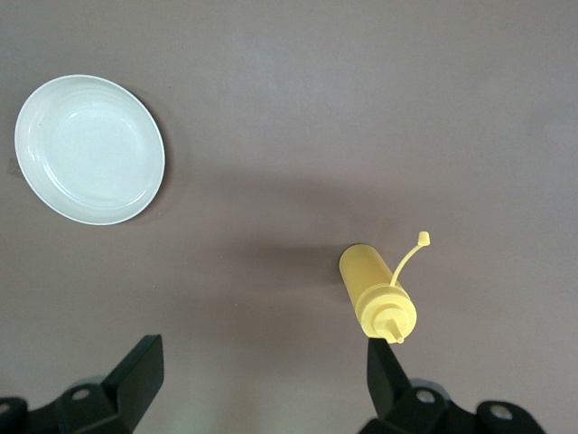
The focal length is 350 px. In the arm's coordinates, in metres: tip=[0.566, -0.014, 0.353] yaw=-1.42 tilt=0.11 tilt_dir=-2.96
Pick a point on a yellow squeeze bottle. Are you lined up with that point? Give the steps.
Yellow squeeze bottle: pixel (386, 314)
Going straight down, the gripper lands at: (280, 204)
Error right in the image ≈ 0.114 m
Error up in the image ≈ -0.091 m
Image right, in the arm's axes = (cos(yaw), sin(yaw)) = (cos(-1.42), sin(-1.42)) = (0.150, -0.989)
Image up, in the arm's axes = (-sin(yaw), cos(yaw)) = (0.989, 0.150)
Move = error right × image right + error up × image up = 0.114 × (0.150, -0.989) + (-0.091) × (0.989, 0.150) = (-0.073, -0.126) m
New position = tip + move = (0.566, -0.014) + (-0.073, -0.126) = (0.493, -0.140) m
Distance to move = √((-0.073)² + (-0.126)²) = 0.146 m
Lined up (within 0.02 m)? 0.146 ≥ 0.02, so no
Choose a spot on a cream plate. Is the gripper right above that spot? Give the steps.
Cream plate: pixel (91, 151)
Going straight down, the gripper lands at: (280, 204)
Error right in the image ≈ -0.262 m
Error up in the image ≈ 0.081 m
Image right, in the arm's axes = (cos(yaw), sin(yaw)) = (cos(-1.42), sin(-1.42)) = (0.150, -0.989)
Image up, in the arm's axes = (-sin(yaw), cos(yaw)) = (0.989, 0.150)
Move = error right × image right + error up × image up = -0.262 × (0.150, -0.989) + 0.081 × (0.989, 0.150) = (0.041, 0.271) m
New position = tip + move = (0.566, -0.014) + (0.041, 0.271) = (0.607, 0.257) m
Distance to move = √(0.041² + 0.271²) = 0.274 m
Lined up (within 0.02 m)? 0.274 ≥ 0.02, so no
